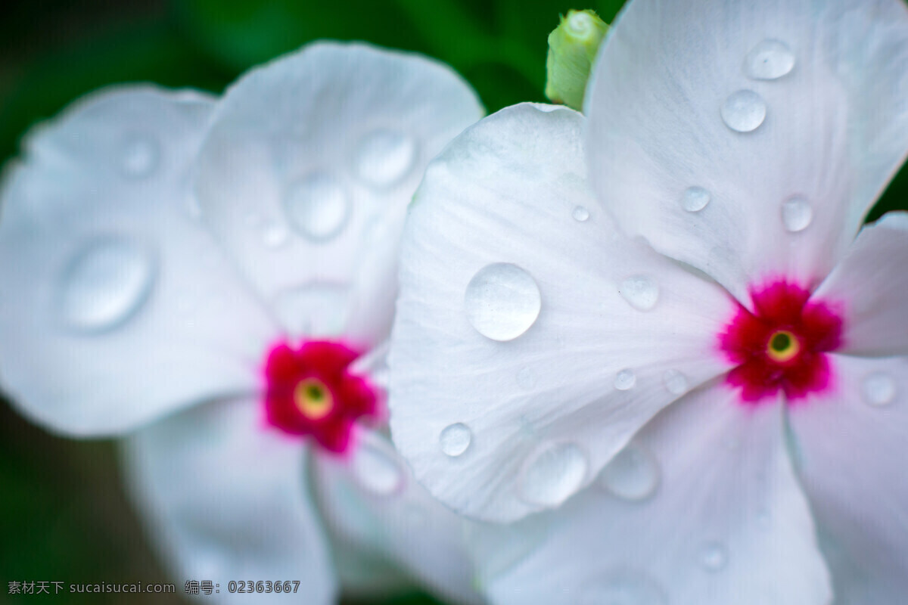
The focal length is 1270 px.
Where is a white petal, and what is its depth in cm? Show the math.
Position in the image: (535, 322)
Opposite edges: (527, 104), (535, 507)
Apparent span = sqrt((535 - 527)**2 + (507 - 104)**2) = 403 px
Actual span ~ 2.1 cm
Distance = focal length * actual span / apparent span = 1270 * 2.1 / 403 = 6.6 cm
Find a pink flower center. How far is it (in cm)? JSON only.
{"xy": [781, 344], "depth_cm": 7.1}
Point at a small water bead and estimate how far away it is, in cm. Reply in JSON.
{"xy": [104, 284], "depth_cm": 8.4}
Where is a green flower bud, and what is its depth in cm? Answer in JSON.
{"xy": [573, 56], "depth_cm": 6.8}
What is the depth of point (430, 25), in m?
0.097
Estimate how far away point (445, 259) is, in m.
0.065
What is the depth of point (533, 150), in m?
0.065
